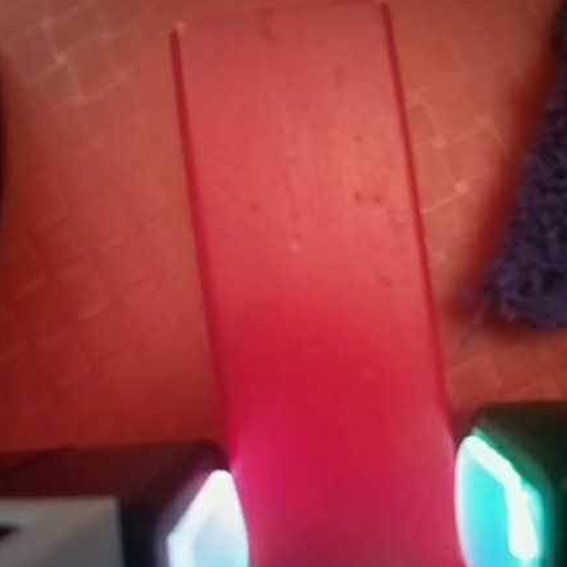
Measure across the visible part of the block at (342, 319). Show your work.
Real size ≈ 3.2 cm
Endpoints: (212, 338), (431, 307)
Apparent size = √((431 − 212)² + (338 − 307)²) = 221 px
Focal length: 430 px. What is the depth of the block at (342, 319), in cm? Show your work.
Distance = focal length × real size / apparent size = 430 × 3.2 / 221 = 6.2 cm
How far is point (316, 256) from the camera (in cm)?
6.2
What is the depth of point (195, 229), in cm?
6.3
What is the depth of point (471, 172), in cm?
6.8
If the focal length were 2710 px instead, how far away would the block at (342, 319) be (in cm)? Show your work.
Distance = focal length × real size / apparent size = 2710 × 3.2 / 221 = 39.2 cm
